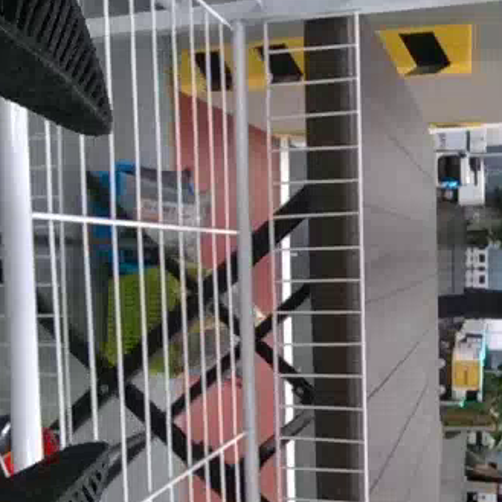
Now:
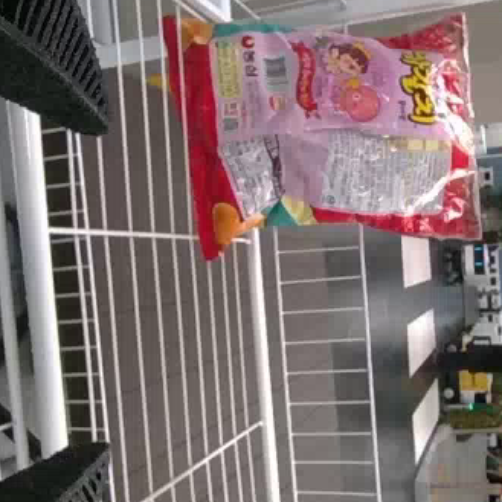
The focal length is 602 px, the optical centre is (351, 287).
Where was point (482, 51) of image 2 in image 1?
[487, 49]
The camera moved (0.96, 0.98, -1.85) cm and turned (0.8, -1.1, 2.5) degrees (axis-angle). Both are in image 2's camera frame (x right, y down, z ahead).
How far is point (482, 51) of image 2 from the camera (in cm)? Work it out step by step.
In image 1: (487, 49)
Lens distortion: small
Corrected for the turn = (487, 49) rotated by (-0.8, 1.1, -2.5) degrees = (488, 52)
Shift in x = 488 − 482 = 6 px, too small to triangulate
Depth ≈ 143.8 cm
